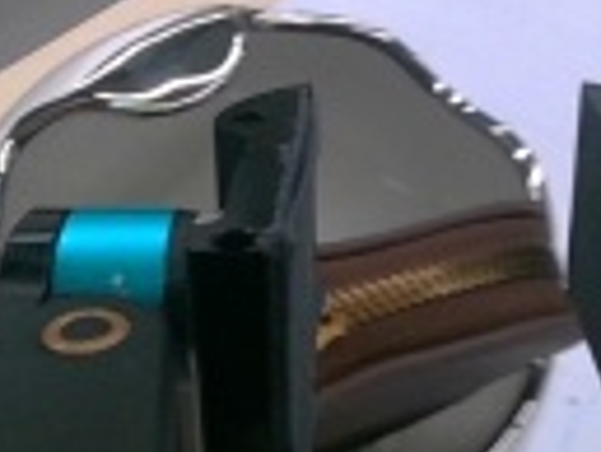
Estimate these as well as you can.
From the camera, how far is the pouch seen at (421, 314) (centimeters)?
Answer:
About 15.9 cm
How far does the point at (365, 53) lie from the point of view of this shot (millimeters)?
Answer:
About 250 mm
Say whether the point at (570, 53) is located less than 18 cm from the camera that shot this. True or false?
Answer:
False
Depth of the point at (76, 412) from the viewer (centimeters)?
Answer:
About 6.5 cm
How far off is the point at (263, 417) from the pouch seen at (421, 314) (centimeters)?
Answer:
About 7.7 cm
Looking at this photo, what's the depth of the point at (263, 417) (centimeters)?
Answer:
About 8.5 cm
